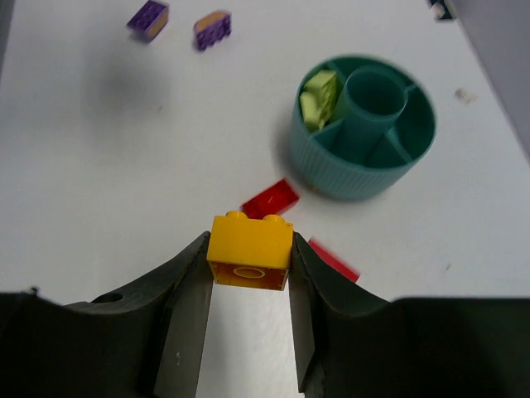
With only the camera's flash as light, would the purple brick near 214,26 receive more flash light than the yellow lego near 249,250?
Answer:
no
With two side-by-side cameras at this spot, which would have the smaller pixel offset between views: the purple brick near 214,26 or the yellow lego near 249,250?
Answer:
the purple brick
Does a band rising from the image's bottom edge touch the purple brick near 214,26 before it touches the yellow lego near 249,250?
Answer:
no
